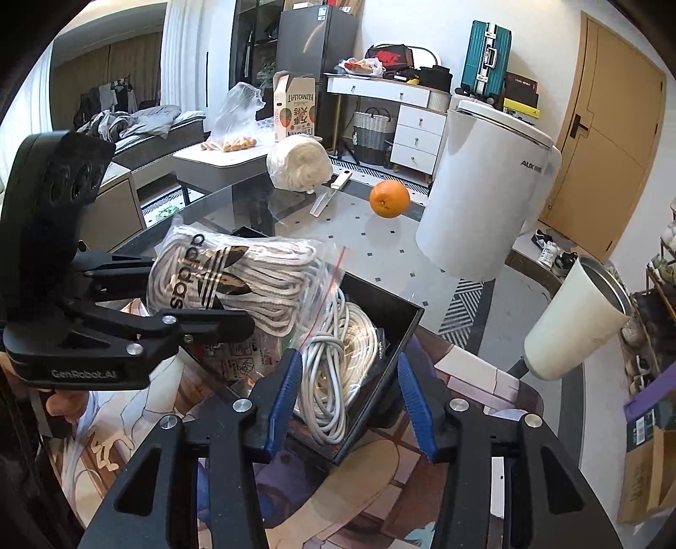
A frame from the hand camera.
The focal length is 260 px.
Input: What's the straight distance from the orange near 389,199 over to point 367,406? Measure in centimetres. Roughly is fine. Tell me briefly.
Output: The 3D distance between the orange near 389,199 and point 367,406 comes to 33 centimetres.
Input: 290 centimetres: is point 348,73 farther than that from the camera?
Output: no
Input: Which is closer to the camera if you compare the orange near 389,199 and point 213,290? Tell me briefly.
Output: From the camera's viewpoint, the closer of the orange near 389,199 and point 213,290 is point 213,290.
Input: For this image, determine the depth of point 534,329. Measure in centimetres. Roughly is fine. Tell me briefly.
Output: The distance between the lens and point 534,329 is 24 centimetres.
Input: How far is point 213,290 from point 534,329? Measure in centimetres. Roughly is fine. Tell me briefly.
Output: The actual distance between point 213,290 and point 534,329 is close to 30 centimetres.
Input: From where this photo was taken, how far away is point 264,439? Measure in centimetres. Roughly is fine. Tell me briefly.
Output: The estimated depth of point 264,439 from the camera is 7 centimetres.
